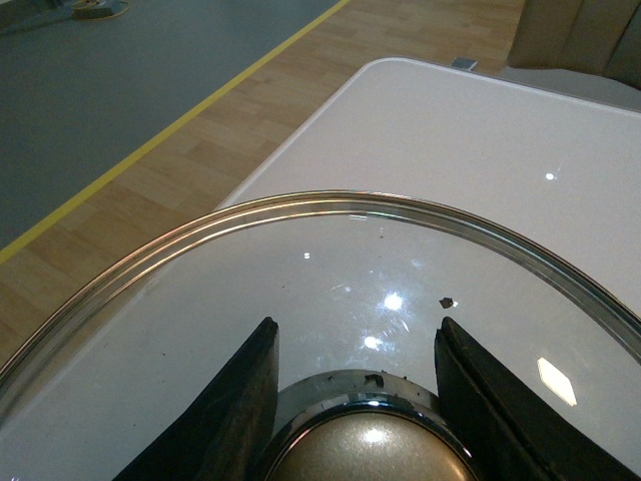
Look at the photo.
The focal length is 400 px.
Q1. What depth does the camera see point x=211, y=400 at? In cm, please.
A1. 7.0

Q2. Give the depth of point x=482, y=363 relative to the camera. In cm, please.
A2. 8.1

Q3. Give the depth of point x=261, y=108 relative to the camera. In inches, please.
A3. 72.2

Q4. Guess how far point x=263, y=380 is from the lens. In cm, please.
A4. 7.9

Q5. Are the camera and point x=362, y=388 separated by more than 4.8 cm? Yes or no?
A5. Yes

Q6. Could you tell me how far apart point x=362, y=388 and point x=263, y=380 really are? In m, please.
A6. 0.021

